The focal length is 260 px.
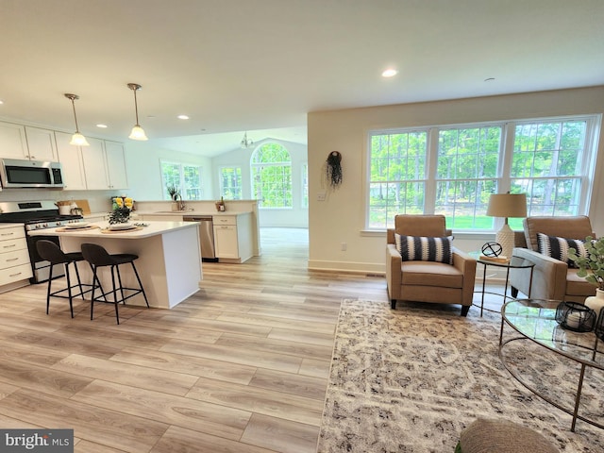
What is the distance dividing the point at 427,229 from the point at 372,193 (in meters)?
1.09

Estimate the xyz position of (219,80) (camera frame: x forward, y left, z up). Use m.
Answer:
(2.68, 0.86, 1.52)

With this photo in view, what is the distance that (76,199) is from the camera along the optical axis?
4750mm

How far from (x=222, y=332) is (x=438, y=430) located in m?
1.80

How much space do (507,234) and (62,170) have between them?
6.51 meters

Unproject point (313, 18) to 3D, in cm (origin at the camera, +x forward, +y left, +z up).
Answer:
(173, -8, 140)

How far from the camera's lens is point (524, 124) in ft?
10.9

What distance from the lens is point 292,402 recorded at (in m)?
1.60

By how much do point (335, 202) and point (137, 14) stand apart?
119 inches

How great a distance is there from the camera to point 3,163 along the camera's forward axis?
354 cm

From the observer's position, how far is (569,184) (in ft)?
10.9

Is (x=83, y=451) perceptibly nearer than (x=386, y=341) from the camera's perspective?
Yes

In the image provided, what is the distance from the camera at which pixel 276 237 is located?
281 inches

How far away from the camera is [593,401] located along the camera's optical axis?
5.14 ft

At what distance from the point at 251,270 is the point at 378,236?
2115 mm

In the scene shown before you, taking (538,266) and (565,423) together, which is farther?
(538,266)

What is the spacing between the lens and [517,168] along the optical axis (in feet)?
11.2

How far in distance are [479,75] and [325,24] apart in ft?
6.13

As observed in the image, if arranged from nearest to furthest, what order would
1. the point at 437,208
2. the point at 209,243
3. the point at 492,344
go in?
the point at 492,344 < the point at 437,208 < the point at 209,243

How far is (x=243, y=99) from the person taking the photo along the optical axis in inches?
128

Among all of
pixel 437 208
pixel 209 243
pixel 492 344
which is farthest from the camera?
pixel 209 243

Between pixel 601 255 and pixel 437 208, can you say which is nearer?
pixel 601 255

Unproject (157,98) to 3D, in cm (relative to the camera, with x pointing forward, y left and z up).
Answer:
(312, 176, 155)
